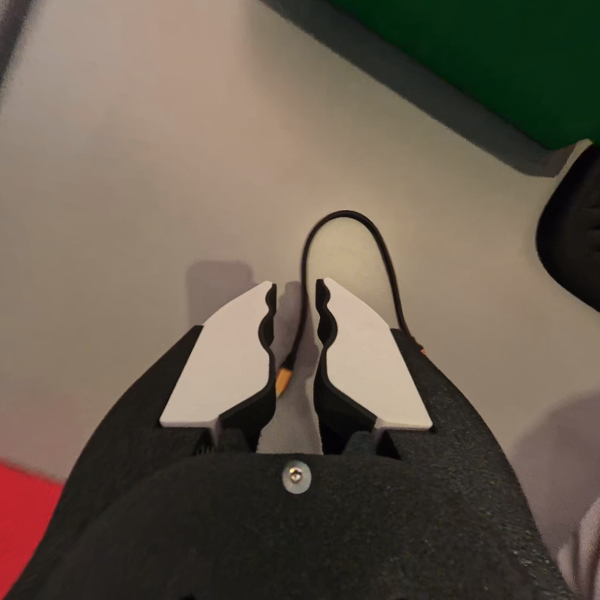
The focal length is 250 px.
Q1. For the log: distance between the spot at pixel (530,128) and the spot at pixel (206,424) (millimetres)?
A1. 276 mm

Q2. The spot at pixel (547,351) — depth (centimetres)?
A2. 21.3 cm

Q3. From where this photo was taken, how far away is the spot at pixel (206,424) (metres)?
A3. 0.062 m

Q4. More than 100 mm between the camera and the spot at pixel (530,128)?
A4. yes

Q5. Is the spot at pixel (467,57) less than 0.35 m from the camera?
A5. yes

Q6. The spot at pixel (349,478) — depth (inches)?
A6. 1.9 in

